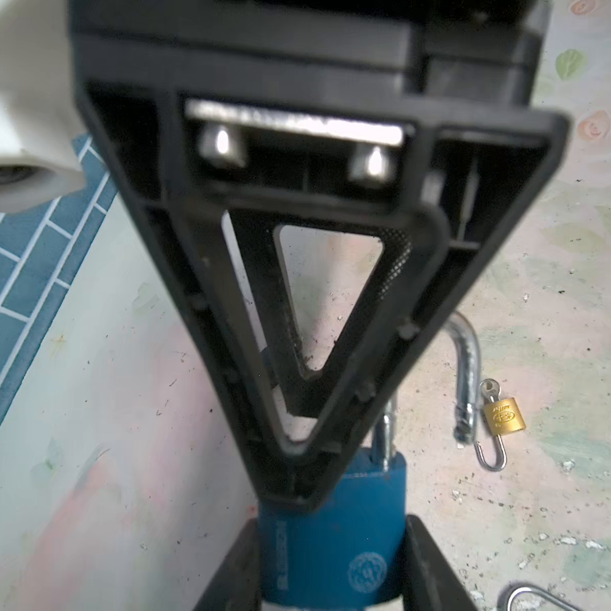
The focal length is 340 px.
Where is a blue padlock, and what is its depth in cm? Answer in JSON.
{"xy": [331, 565], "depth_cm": 8.1}
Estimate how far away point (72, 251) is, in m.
0.507
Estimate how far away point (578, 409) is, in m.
0.221
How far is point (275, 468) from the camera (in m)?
0.076
